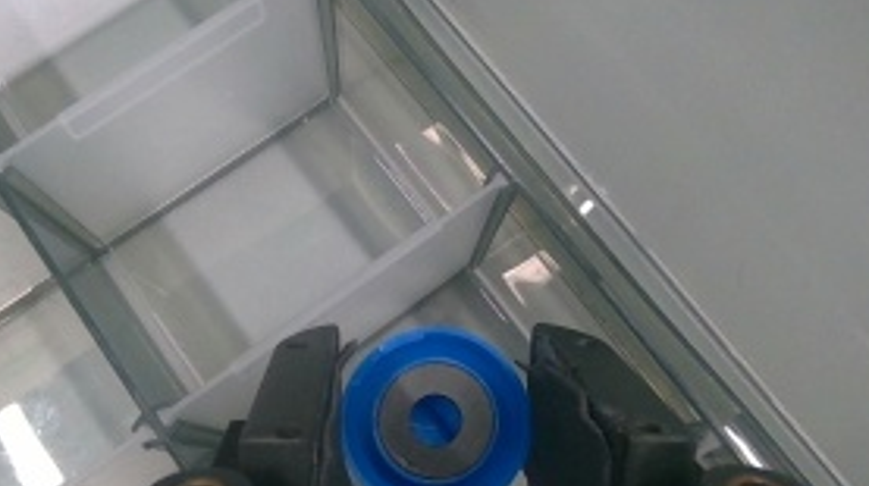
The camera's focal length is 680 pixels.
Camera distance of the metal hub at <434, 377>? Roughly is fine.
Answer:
~0.09 m
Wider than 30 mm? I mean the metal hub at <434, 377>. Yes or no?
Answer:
no
